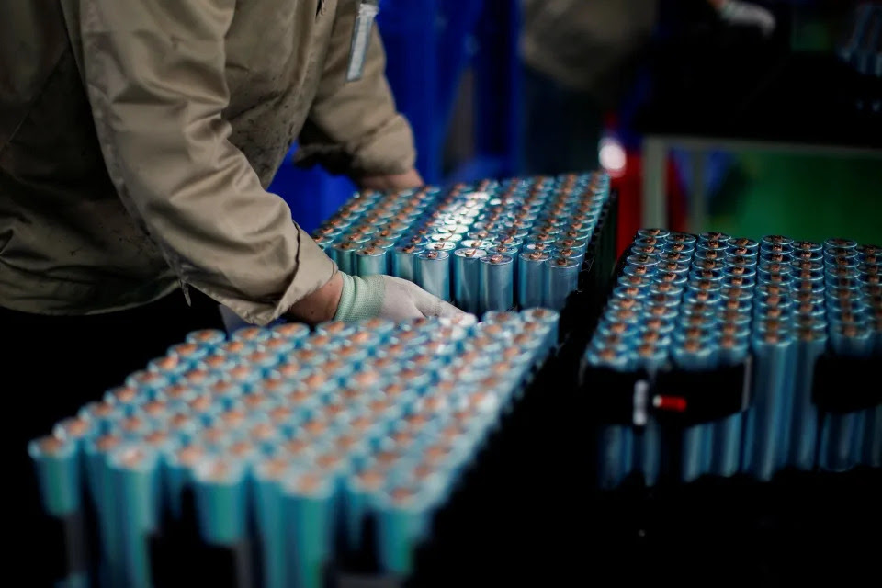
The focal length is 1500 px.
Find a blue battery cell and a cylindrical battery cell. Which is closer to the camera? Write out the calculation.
Blue battery cell: pixel (769, 404), depth ≈ 133.8 cm
Cylindrical battery cell: pixel (467, 279), depth ≈ 155.7 cm
Comparison: 133.8 < 155.7
Answer: blue battery cell
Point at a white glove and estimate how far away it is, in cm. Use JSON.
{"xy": [388, 299], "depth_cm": 153.6}
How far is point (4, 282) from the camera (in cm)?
163.9
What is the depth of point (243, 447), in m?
1.184
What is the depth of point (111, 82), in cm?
143.2
